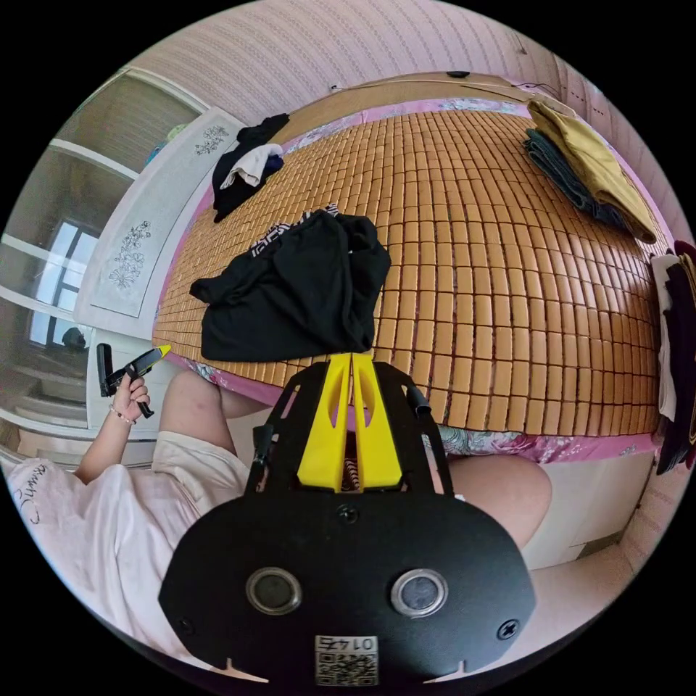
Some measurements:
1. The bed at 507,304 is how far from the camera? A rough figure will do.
Roughly 20 cm.
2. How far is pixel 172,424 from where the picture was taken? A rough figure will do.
Roughly 36 cm.
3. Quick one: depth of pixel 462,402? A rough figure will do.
Roughly 21 cm.
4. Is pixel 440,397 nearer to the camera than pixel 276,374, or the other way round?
Pixel 440,397.
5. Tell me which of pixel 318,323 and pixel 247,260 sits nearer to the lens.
Pixel 318,323.
